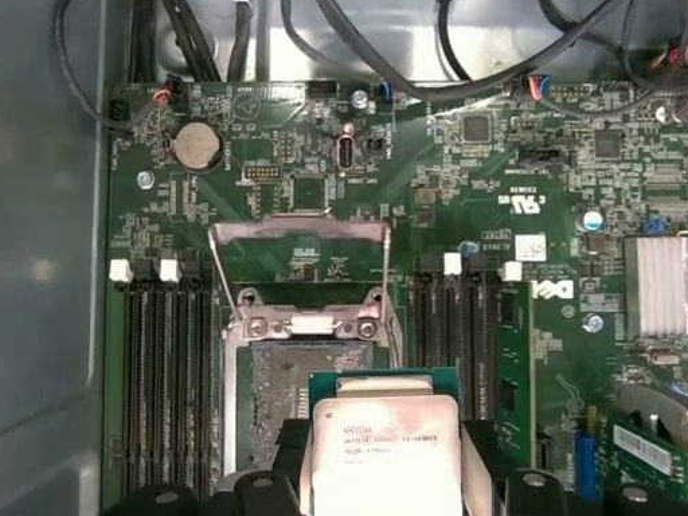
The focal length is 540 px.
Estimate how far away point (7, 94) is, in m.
0.17
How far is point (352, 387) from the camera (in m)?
0.16
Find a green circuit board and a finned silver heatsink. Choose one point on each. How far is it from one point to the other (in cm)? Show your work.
Green circuit board: at (497, 176), depth: about 23.4 cm
Finned silver heatsink: at (685, 284), depth: about 22.1 cm
Offset across the image: about 8.9 cm
Depth offset = 23.4 - 22.1 = 1.3 cm
Straight-line distance = sqrt(offset across the image^2 + depth offset^2) = sqrt(8.9^2 + 1.3^2) = 9.0 cm
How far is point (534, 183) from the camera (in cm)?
23.4
